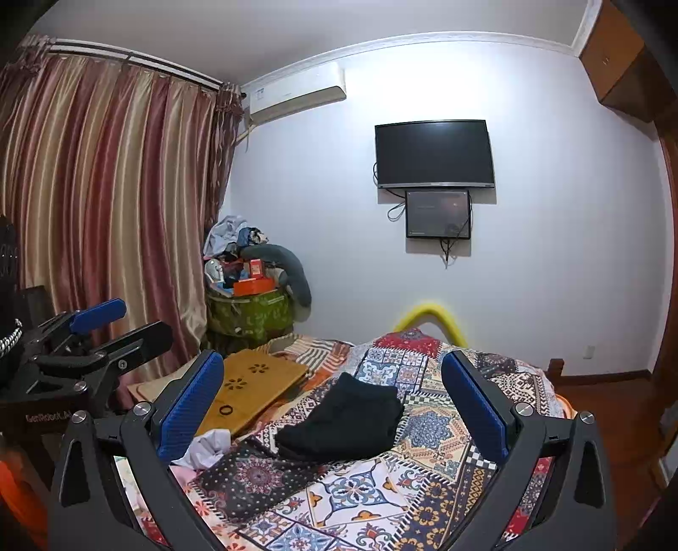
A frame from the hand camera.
Question: Quick one: the surface at column 114, row 369 nearer the lens than the surface at column 385, row 328?
Answer: yes

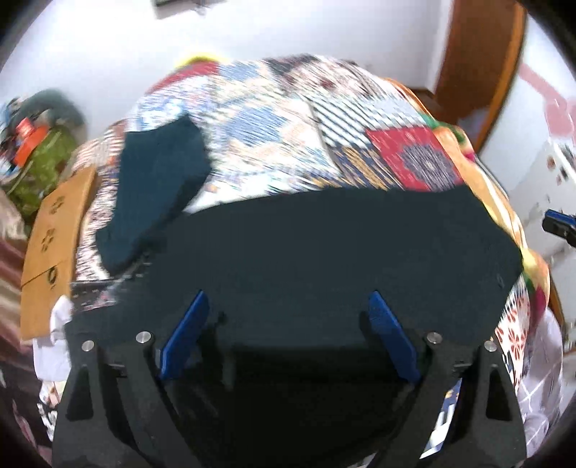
Question: Quick one: the surface at column 220, row 105 nearer the lens than the surface at column 280, row 245?
Answer: no

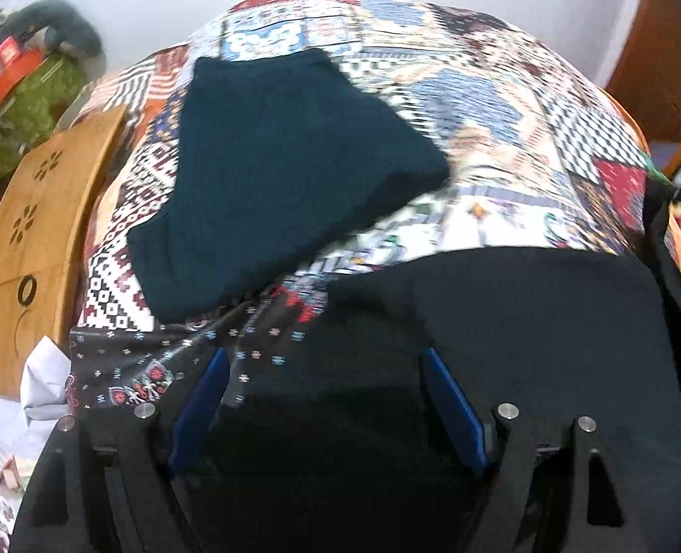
Question: Quick one: the surface at column 155, row 325 nearer the lens than the surface at column 149, row 146?
Answer: yes

